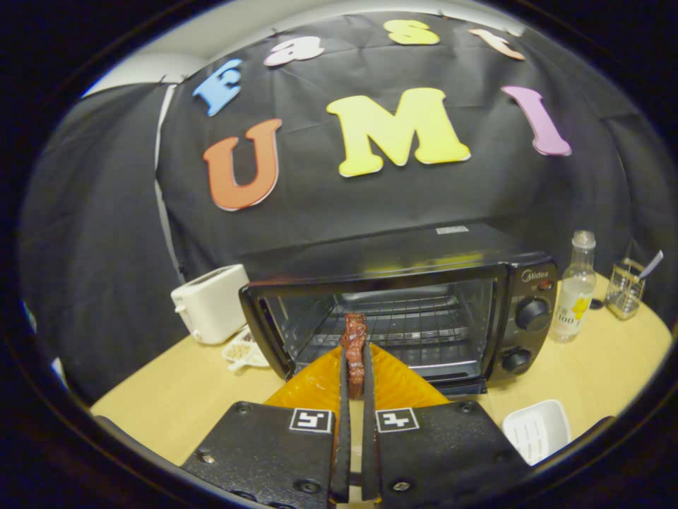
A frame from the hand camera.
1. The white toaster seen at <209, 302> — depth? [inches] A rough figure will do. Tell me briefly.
About 19 inches.
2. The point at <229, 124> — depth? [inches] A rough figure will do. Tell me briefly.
About 22 inches.
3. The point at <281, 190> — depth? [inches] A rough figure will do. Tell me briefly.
About 24 inches.
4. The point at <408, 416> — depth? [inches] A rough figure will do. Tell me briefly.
About 2 inches.
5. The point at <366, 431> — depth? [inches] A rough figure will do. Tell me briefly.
About 2 inches.
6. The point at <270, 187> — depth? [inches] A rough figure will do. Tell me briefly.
About 24 inches.
